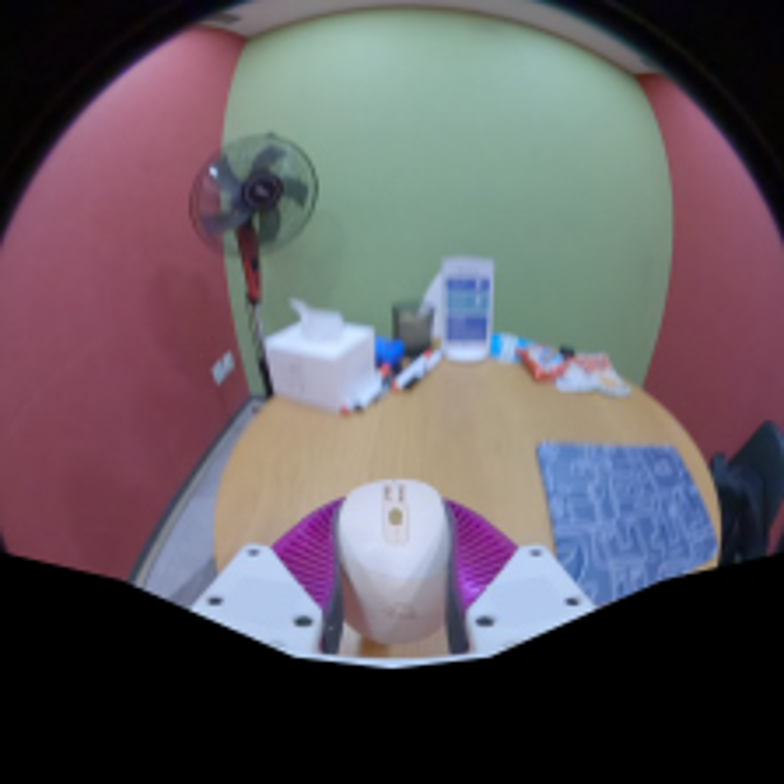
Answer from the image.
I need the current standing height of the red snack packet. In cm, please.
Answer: Approximately 3.6 cm.
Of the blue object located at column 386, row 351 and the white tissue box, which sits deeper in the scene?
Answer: The blue object.
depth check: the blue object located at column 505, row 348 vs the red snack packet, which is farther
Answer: The blue object.
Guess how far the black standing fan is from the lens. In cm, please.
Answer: Approximately 70.2 cm.
